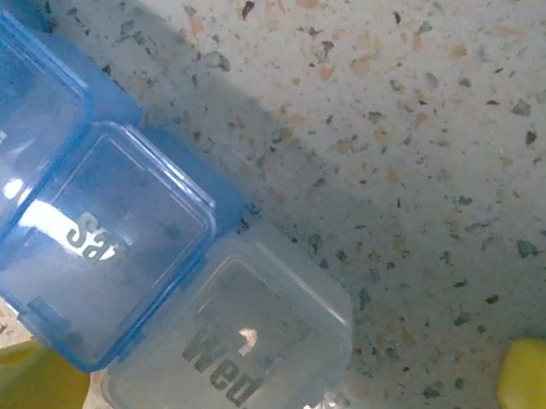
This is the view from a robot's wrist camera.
(1) What depth would a depth sensor at the camera report for the spot at pixel column 205, row 50? In centimeters, please. Answer in JSON.
Solution: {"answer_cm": 9.5}
(2) What is the direct line distance between the spot at pixel column 315, row 60 and the spot at pixel column 217, row 280? In centimeters, please. Answer in JSON.
Solution: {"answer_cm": 4.6}
(3) Tell me the distance between the camera and the spot at pixel column 110, row 316. In centimeters, please. Answer in JSON.
Solution: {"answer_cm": 8.9}
